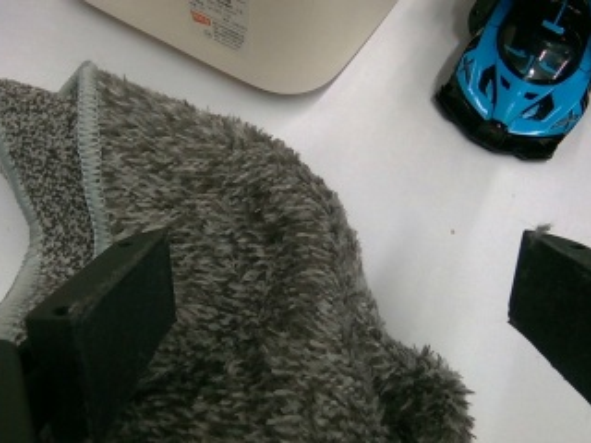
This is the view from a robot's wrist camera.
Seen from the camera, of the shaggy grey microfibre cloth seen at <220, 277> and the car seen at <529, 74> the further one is the car.
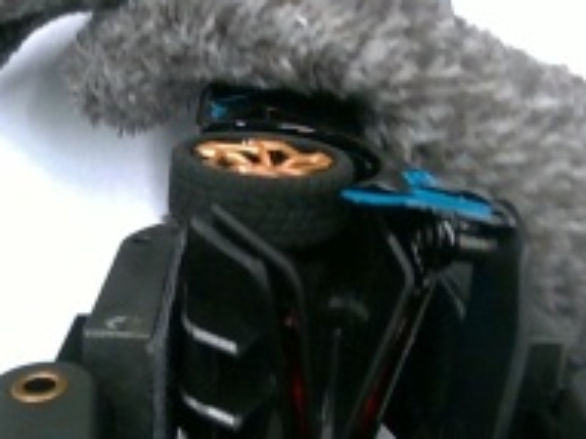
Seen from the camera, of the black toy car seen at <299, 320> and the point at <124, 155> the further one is the point at <124, 155>.
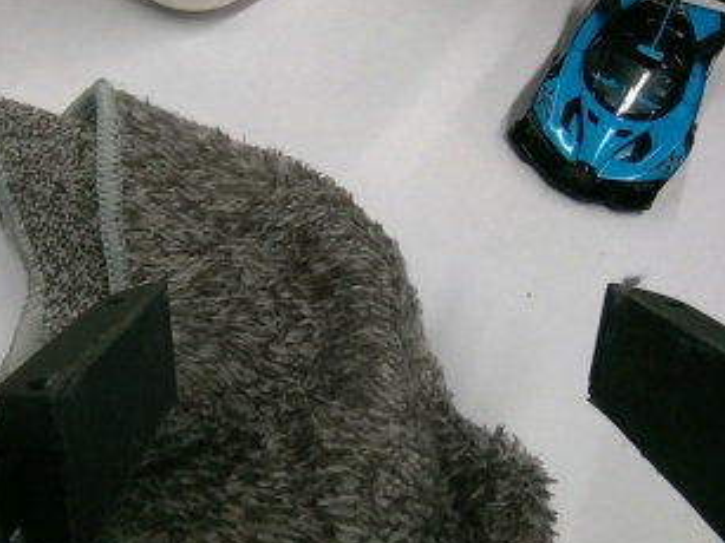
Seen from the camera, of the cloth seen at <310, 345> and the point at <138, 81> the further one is the point at <138, 81>.
